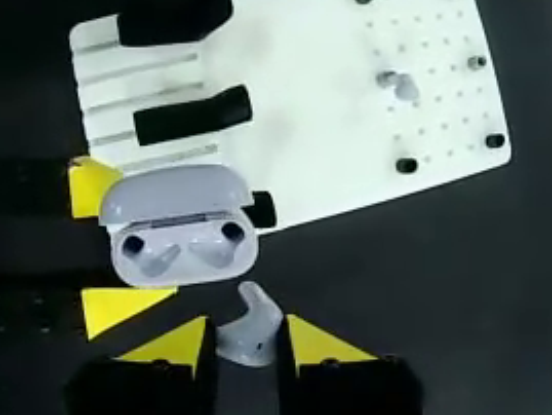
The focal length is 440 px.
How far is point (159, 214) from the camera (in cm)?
12.9
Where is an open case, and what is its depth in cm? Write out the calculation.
Position in the image: (177, 241)
Edges: (110, 237), (247, 214)
Apparent size = sqrt((247 - 110)**2 + (237 - 214)**2) = 139 px
Physical size ~ 4.7 cm
Distance from the camera = focal length * physical size / apparent size = 440 * 4.7 / 139 = 14.9 cm
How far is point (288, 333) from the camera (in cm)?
9.6
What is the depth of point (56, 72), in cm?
26.0
